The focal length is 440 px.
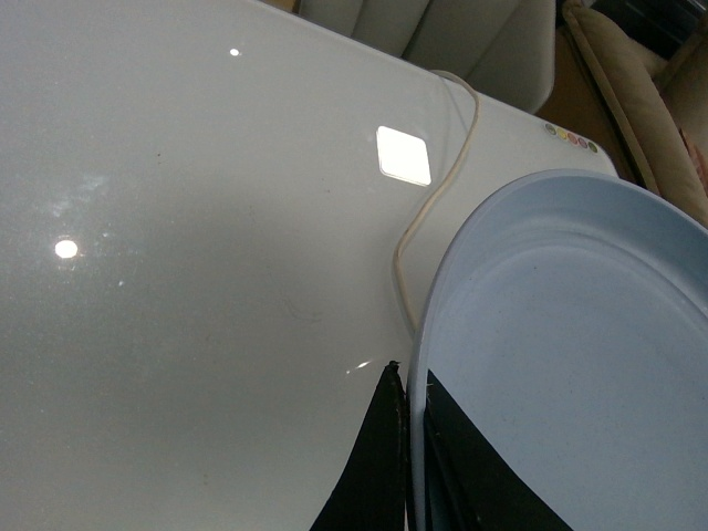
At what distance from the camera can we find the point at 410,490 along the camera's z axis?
83 mm

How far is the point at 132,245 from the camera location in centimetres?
33.3

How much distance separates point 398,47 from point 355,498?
81.0 cm

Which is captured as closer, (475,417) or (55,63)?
(475,417)

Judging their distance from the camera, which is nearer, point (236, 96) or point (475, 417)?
point (475, 417)

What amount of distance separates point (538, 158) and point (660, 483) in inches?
24.90

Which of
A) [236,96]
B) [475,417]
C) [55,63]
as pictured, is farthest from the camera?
[236,96]

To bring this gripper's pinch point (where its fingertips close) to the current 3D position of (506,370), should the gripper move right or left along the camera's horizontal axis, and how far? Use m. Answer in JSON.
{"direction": "right", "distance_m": 0.035}

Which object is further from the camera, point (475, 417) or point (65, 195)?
point (65, 195)

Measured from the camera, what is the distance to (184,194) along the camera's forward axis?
14.71 inches

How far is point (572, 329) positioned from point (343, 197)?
332mm

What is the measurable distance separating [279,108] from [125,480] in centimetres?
36.8

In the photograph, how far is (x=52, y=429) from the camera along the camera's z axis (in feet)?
0.86

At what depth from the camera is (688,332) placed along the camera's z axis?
0.556 ft

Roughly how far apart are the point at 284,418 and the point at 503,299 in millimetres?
234

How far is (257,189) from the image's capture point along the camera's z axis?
41.0 cm

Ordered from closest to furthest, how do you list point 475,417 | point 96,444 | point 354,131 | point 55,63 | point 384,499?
point 384,499 < point 475,417 < point 96,444 < point 55,63 < point 354,131

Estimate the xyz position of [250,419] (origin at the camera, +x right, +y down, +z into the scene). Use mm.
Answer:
(-74, 106, 315)

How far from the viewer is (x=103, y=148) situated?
0.36 m

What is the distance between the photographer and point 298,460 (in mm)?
319

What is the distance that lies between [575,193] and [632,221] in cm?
3.4

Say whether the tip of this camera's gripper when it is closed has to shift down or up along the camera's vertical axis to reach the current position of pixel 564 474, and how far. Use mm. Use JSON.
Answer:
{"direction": "down", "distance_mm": 34}

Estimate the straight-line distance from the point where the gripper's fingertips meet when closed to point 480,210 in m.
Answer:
0.05

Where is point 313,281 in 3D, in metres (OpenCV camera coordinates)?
(-0.036, 0.008, 0.392)

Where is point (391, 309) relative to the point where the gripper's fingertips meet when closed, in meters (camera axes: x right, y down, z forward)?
(0.026, 0.014, 0.315)

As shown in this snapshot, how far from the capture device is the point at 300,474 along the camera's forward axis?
12.43 inches

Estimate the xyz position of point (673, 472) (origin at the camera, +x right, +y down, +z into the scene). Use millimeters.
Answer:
(98, 62, 135)
